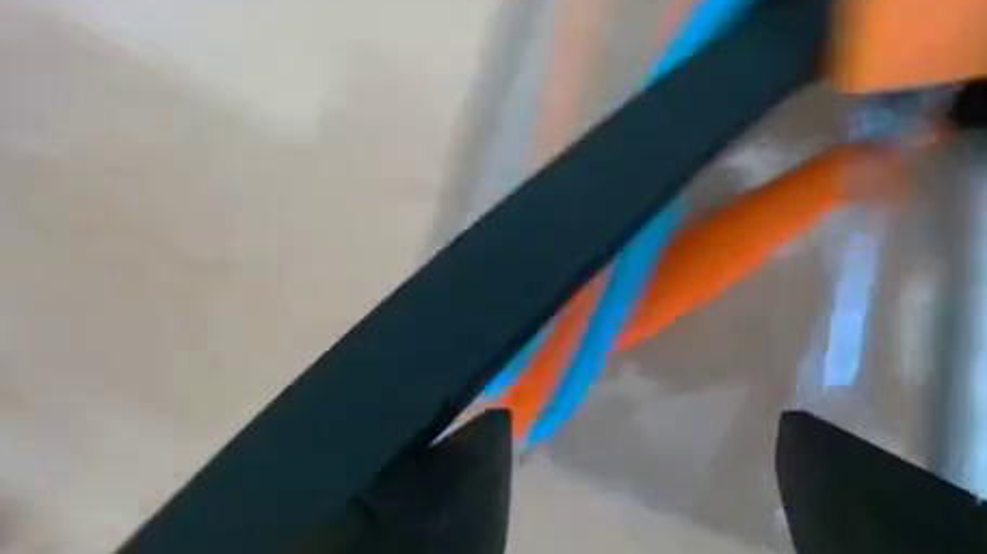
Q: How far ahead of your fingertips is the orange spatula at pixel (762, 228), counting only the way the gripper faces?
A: 2.4 in
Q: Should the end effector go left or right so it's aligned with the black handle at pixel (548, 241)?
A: left
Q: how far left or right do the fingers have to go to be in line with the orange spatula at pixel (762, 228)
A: 1.2 in to the right
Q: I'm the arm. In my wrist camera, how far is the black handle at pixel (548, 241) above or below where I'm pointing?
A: 1.3 in up
